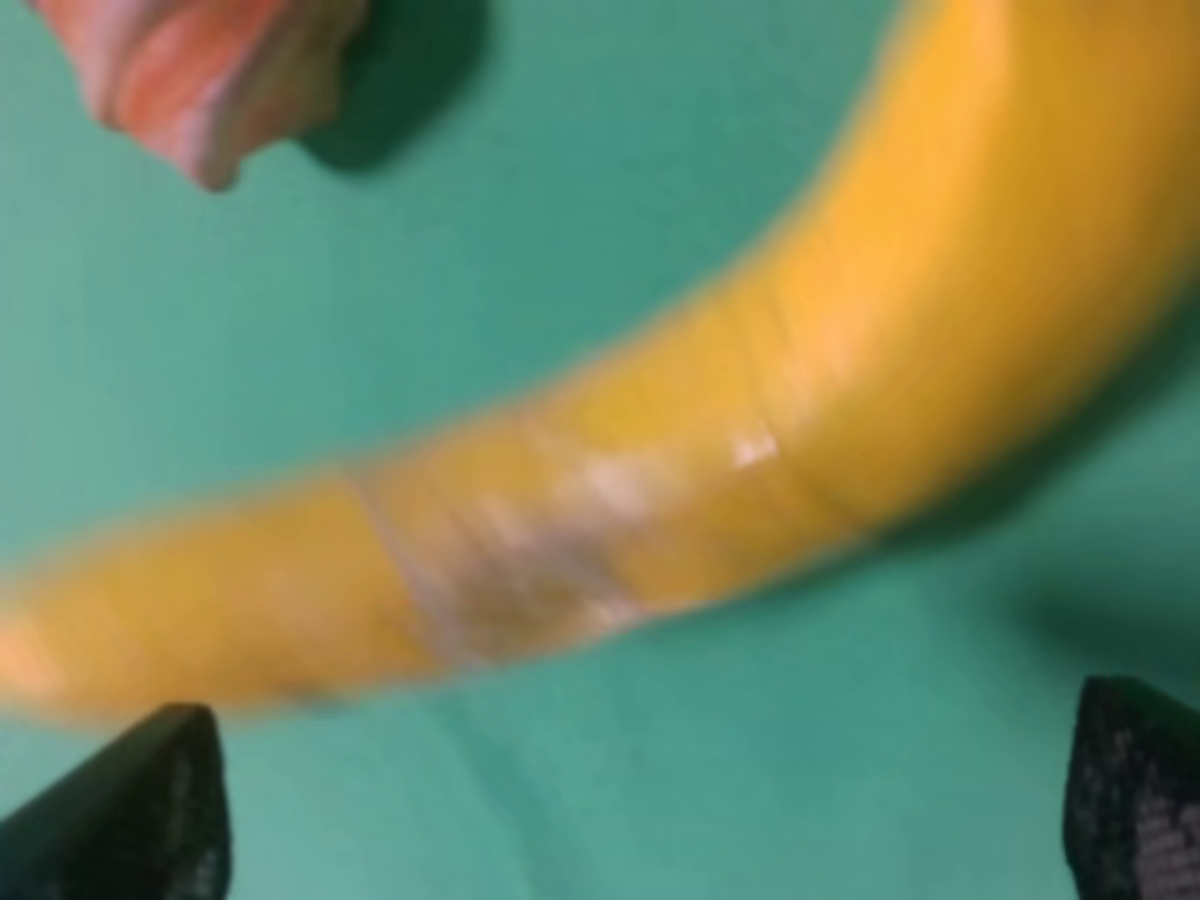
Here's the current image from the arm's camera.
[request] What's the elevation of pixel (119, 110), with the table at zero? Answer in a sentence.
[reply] Its height is 0.034 meters.
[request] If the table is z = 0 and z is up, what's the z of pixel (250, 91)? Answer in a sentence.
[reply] It's 0.030 meters up.
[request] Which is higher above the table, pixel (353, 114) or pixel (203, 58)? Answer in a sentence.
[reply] Pixel (203, 58) is higher.
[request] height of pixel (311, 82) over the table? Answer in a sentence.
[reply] Its height is 0.019 meters.
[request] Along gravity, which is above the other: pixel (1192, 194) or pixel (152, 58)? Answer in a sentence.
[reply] Pixel (152, 58) is higher.
